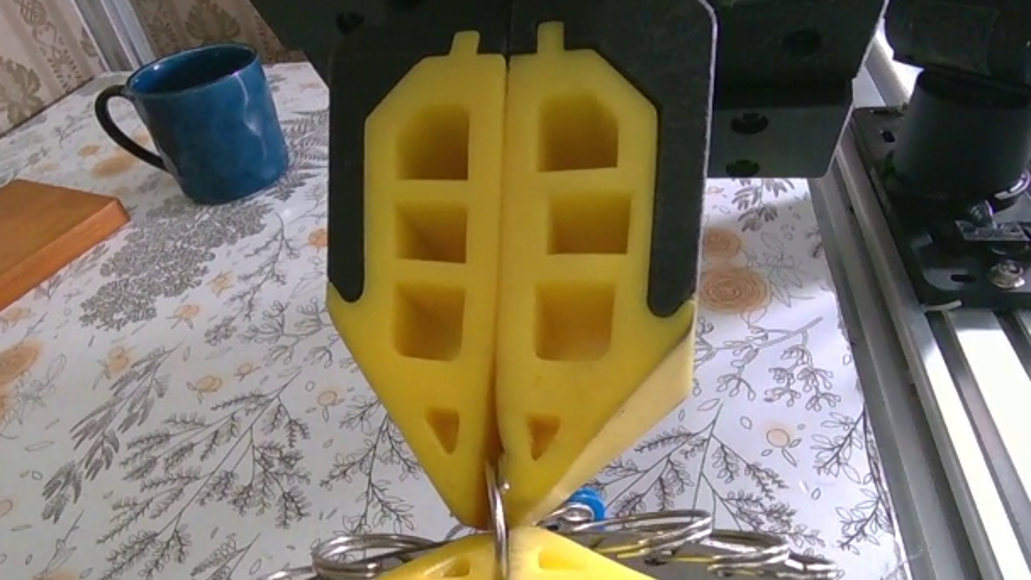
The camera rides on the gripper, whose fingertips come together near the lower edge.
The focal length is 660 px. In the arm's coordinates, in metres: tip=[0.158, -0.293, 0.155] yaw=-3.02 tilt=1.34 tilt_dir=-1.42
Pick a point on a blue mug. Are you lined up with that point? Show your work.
Blue mug: pixel (204, 100)
Spot straight below the gripper: (506, 565)
Offset right in the image ≈ -0.195 m
Offset up in the image ≈ 0.363 m
Image right, in the arm's axes = (cos(yaw), sin(yaw)) = (cos(-3.02), sin(-3.02)) = (-0.993, -0.121)
Image up, in the arm's axes = (-sin(yaw), cos(yaw)) = (0.121, -0.993)
Move = offset right × image right + offset up × image up = -0.195 × (-0.993, -0.121) + 0.363 × (0.121, -0.993) = (0.238, -0.337) m
Goal = tip + move = (0.158, -0.293) + (0.238, -0.337) = (0.396, -0.630) m
Length of the move = √(0.238² + (-0.337)²) = 0.413 m
Lined up (within 0.02 m)? 0.413 ≥ 0.02, so no
